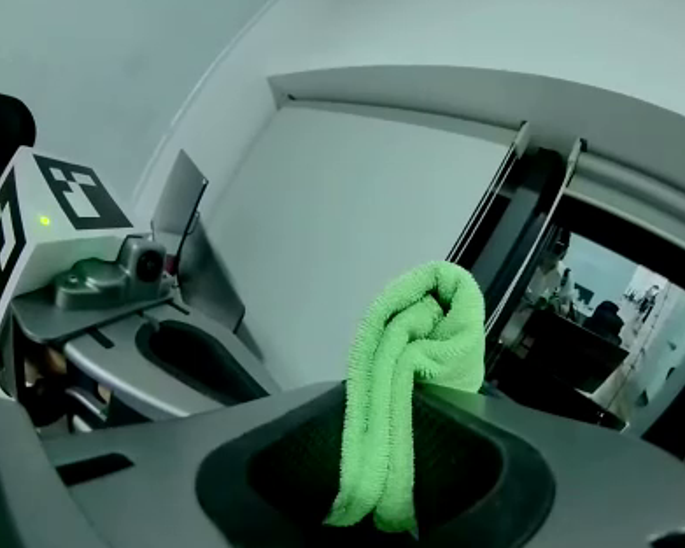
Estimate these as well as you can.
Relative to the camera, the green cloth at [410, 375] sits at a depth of 3.5 inches.
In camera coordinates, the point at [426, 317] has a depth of 3.7 inches.
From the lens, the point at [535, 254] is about 21.3 inches away.
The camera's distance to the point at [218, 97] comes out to 45.3 inches.
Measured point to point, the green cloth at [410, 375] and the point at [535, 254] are 25.1 inches apart.
